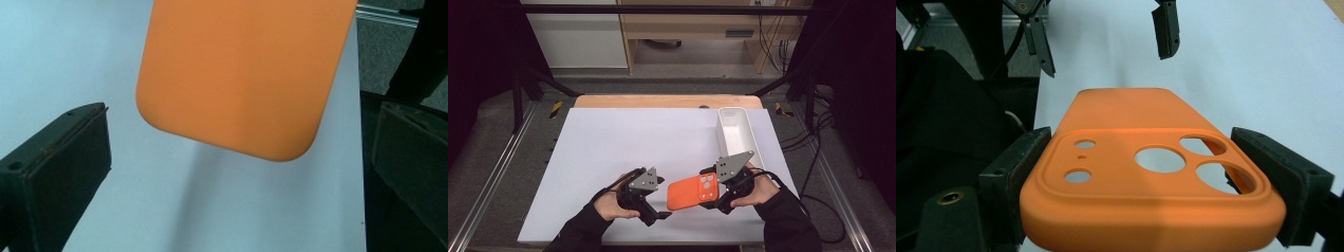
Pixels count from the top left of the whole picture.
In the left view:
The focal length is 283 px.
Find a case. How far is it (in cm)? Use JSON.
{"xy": [253, 43], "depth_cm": 10.6}
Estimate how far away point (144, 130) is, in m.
0.201
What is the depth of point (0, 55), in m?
0.235
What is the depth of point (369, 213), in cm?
23.5
